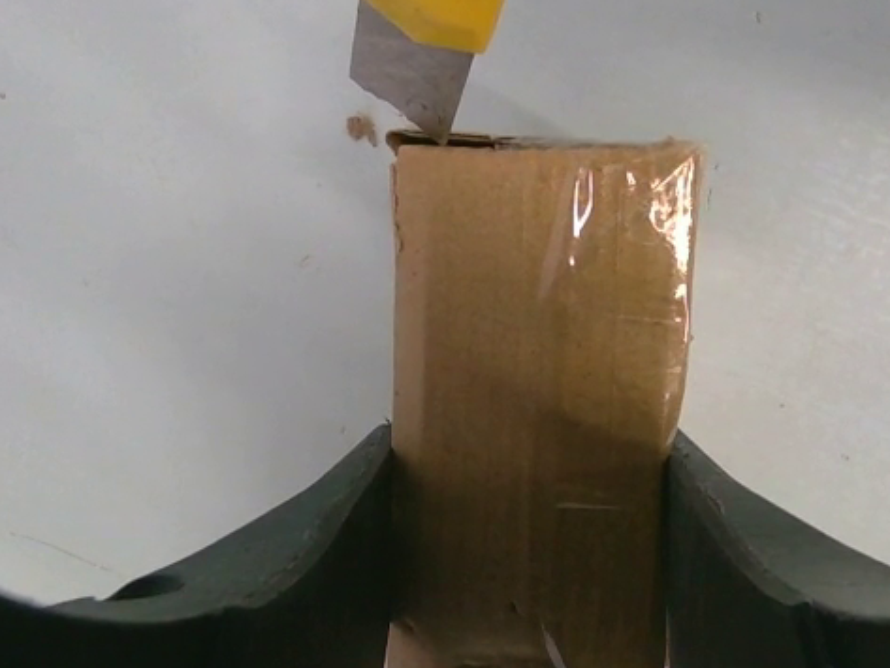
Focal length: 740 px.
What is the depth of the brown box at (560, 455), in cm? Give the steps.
True size ≈ 4.5 cm
Edge pixels: (396, 455), (667, 456)
Size in pixels = sqrt((667 - 396)^2 + (456 - 455)^2) = 271 px
Distance = focal length * true size / size in pixels = 740 * 4.5 / 271 = 12.3 cm
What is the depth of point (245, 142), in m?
0.233
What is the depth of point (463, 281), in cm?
12.0
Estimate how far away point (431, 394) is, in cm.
12.2
